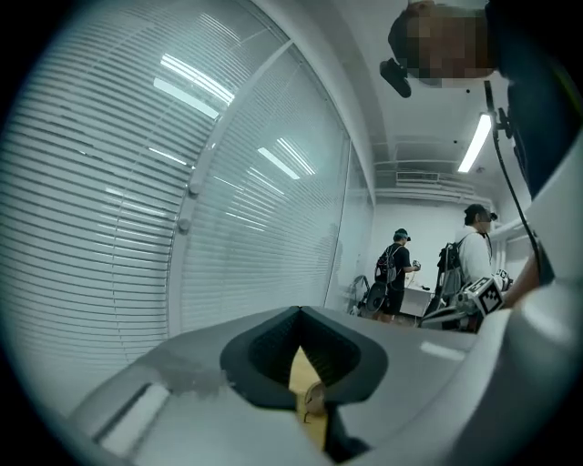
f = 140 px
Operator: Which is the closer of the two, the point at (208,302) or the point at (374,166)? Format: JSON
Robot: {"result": "point at (208,302)"}
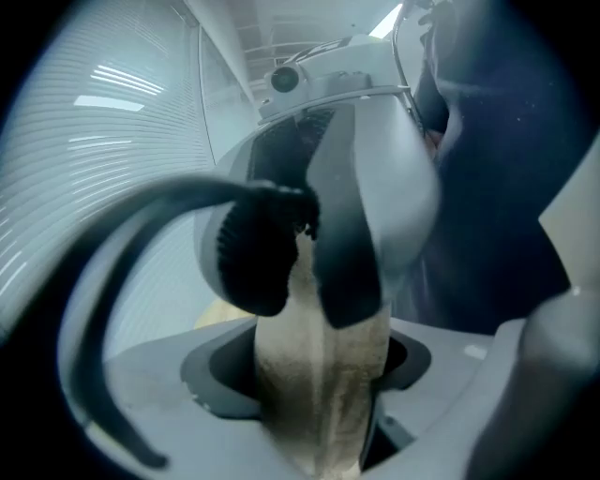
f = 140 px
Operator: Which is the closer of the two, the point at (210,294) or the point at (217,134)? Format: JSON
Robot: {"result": "point at (210,294)"}
